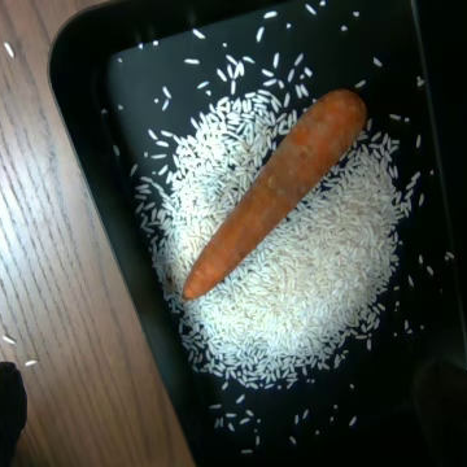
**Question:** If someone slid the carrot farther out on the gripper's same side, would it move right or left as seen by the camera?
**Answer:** Right.

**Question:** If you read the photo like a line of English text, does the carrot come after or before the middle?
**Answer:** After.

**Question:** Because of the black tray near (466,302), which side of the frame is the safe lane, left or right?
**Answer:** Left.

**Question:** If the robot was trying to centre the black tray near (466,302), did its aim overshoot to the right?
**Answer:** No.

